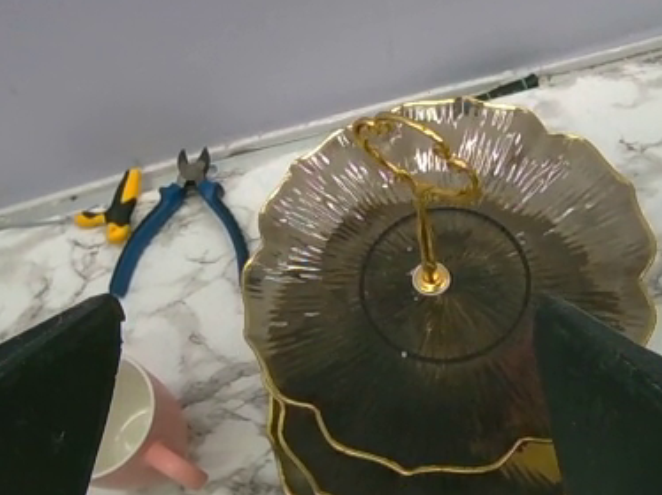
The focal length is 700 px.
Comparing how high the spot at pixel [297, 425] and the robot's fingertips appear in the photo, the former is lower.
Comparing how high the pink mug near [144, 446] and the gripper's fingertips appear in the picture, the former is lower.
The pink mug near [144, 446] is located 32.5 centimetres from the end effector's fingertips.
